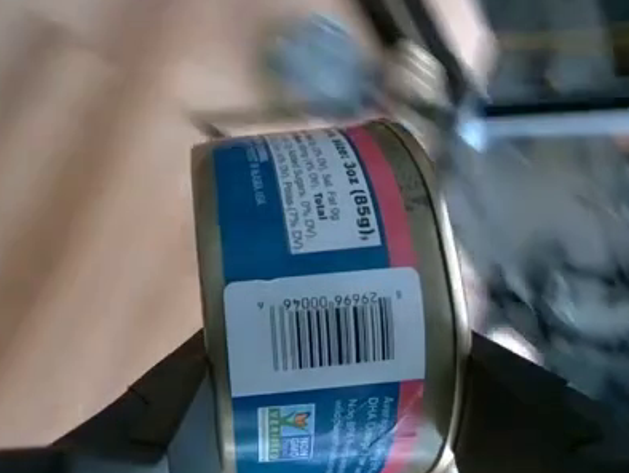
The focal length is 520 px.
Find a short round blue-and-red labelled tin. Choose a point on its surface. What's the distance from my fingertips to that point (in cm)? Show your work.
Where the fingertips would meet: at (343, 345), depth ≈ 10.9 cm
Short round blue-and-red labelled tin: at (328, 325), depth ≈ 8.2 cm
Forward = object depth − fingertip depth = 8.2 − 10.9 = -2.7 cm
Right of the fingertips ≈ -0.5 cm
Down from the fingertips ≈ -0.8 cm
Straight-line distance = √(forward² + right² + down²) = √((-2.7)² + (-0.5)² + (-0.8)²) = 2.9 cm
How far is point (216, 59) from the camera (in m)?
0.38
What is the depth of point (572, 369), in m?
2.95
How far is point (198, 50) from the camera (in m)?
0.37
